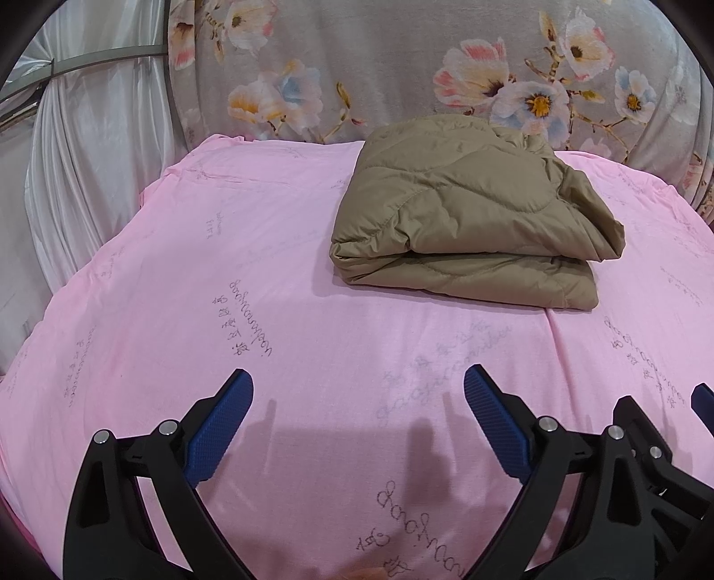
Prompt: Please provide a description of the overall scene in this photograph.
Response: A folded, padded khaki item that resembles a garment rests toward the back of a surface covered in pink cloth marked with handwriting. Behind it hangs a grey fabric with a floral print, and a pale, shiny curtain is visible at the left. Dark gripper fingers with blue pads extend into the foreground.

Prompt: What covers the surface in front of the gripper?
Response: A pink cloth with handwritten markings.

Prompt: Find the real distance, not the image one, between the spot at (144, 268) and the tan quilted padded garment near (472, 214). Give it in centimetres.
Response: My estimate is 39.0 cm.

Prompt: Estimate the distance that separates the grey floral-print fabric backdrop near (357, 58) and the spot at (496, 300). Give it in centimetres.
Response: It's about 58.2 cm.

Prompt: Is the separation between the grey floral-print fabric backdrop near (357, 58) and the camera under 30 cm? Answer yes or no.
Response: no

